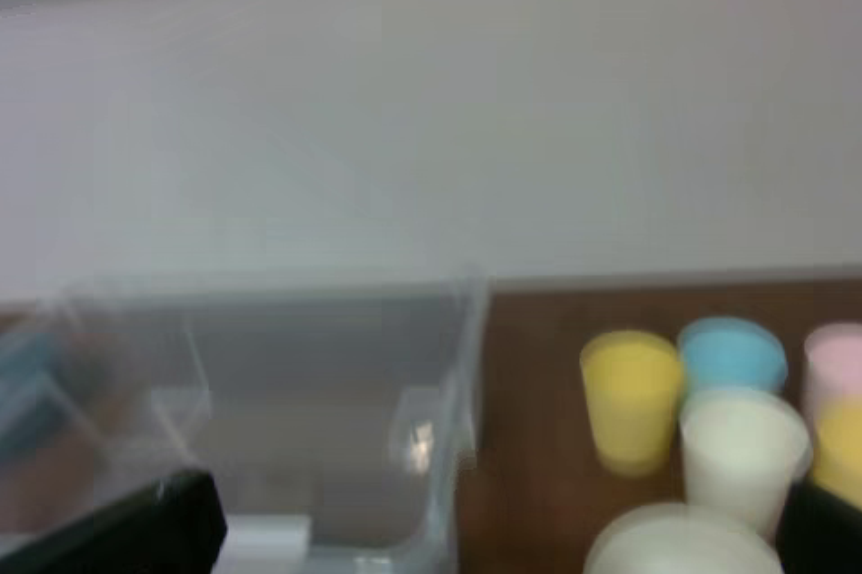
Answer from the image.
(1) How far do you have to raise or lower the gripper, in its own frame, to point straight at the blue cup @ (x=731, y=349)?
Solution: Down 14.9 cm.
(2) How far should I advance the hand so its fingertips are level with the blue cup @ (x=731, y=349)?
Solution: About 33.4 cm.
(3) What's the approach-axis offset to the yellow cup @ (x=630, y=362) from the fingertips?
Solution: About 33.3 cm.
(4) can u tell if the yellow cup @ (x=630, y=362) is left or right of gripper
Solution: Right.
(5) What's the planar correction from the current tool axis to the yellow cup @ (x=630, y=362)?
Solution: Right 10.8 cm, then down 16.0 cm.
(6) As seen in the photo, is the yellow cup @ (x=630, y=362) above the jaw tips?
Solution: Yes.
